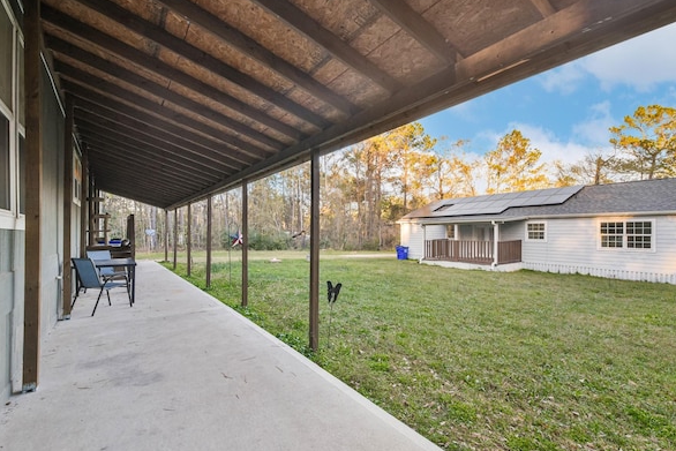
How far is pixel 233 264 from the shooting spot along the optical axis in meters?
12.3

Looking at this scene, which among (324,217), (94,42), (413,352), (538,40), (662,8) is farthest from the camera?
(324,217)

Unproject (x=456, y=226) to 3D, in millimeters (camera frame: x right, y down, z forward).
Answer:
(4754, 61, 13284)

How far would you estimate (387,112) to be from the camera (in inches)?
93.2

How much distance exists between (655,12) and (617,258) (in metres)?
10.6

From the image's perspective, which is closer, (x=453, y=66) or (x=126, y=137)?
(x=453, y=66)

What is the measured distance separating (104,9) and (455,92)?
2235 millimetres

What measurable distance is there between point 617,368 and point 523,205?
33.1 feet

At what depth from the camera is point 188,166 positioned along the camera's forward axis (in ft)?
19.0

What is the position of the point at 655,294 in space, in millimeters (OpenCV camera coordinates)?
(6576, 1440, 6808)

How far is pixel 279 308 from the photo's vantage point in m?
5.39

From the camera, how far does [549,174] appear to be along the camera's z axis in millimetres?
20659

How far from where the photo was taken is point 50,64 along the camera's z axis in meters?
3.37

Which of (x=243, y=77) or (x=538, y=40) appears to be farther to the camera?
(x=243, y=77)

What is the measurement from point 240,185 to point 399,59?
13.6 feet

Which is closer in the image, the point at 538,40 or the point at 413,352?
the point at 538,40

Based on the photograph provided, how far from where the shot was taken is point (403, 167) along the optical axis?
862 inches

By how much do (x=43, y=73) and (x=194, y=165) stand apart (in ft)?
8.56

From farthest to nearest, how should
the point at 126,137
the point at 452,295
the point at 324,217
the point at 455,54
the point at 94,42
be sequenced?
1. the point at 324,217
2. the point at 452,295
3. the point at 126,137
4. the point at 94,42
5. the point at 455,54

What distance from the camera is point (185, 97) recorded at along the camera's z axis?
315 centimetres

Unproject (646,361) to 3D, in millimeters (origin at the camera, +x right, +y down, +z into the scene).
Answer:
(3164, 1399, 3360)

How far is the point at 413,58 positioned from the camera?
6.63ft

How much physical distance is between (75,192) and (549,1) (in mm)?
7011
